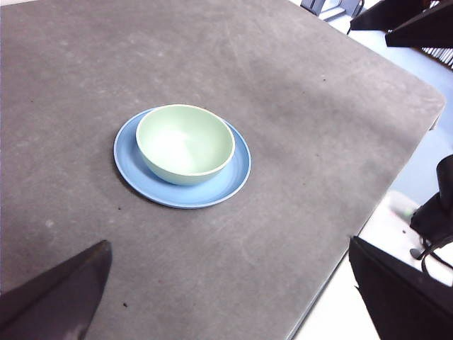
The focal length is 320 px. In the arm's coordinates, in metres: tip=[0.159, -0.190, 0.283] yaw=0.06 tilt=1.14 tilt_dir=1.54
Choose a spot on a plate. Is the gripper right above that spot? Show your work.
Plate: pixel (226, 180)
Spot straight below the gripper: below the picture
Gap right in the picture ≈ 0.039 m
Gap up in the picture ≈ 0.261 m
Picture right, in the arm's axes = (cos(yaw), sin(yaw)) = (cos(0.06), sin(0.06)) = (0.998, 0.060)
Picture up, in the arm's axes = (-sin(yaw), cos(yaw)) = (-0.060, 0.998)
Move = gap right × picture right + gap up × picture up = 0.039 × (0.998, 0.060) + 0.261 × (-0.060, 0.998) = (0.023, 0.263) m
Goal = tip + move = (0.159, -0.190) + (0.023, 0.263) = (0.182, 0.073) m
Length of the move = √(0.023² + 0.263²) = 0.264 m
Lined up (within 0.02 m)? 0.264 ≥ 0.02, so no
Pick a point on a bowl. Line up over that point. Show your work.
Bowl: pixel (185, 142)
Spot straight below the gripper: below the picture
Gap right in the picture ≈ -0.030 m
Gap up in the picture ≈ 0.325 m
Picture right, in the arm's axes = (cos(yaw), sin(yaw)) = (cos(0.06), sin(0.06)) = (0.998, 0.060)
Picture up, in the arm's axes = (-sin(yaw), cos(yaw)) = (-0.060, 0.998)
Move = gap right × picture right + gap up × picture up = -0.030 × (0.998, 0.060) + 0.325 × (-0.060, 0.998) = (-0.049, 0.323) m
Goal = tip + move = (0.159, -0.190) + (-0.049, 0.323) = (0.110, 0.133) m
Length of the move = √((-0.049)² + 0.323²) = 0.327 m
Lined up before moving (within 0.02 m)? 0.327 ≥ 0.02, so no
